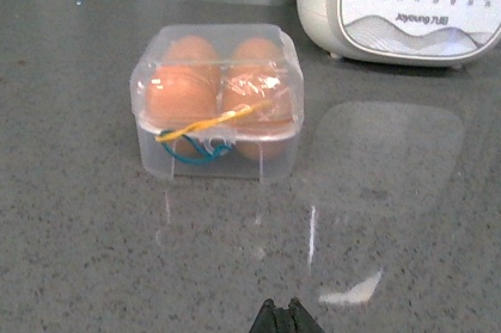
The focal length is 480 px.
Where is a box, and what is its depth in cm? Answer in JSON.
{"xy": [217, 90], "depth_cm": 27.3}
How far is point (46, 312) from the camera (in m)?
0.197
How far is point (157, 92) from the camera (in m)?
0.261
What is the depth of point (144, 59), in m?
0.290
